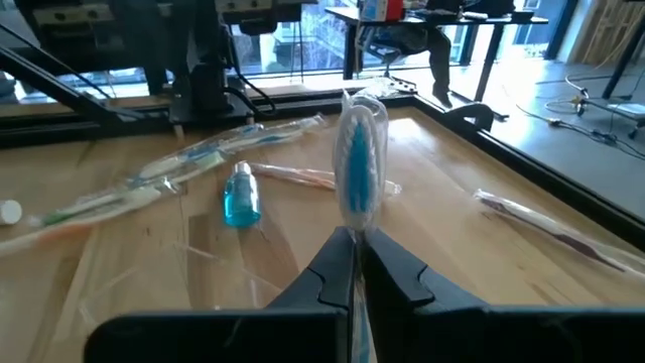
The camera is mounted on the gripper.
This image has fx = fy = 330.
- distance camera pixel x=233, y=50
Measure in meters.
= 0.491
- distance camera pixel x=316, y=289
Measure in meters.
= 0.064
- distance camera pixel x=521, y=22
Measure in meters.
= 2.366
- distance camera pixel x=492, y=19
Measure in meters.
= 2.259
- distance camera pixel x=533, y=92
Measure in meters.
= 3.307
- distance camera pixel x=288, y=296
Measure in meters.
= 0.062
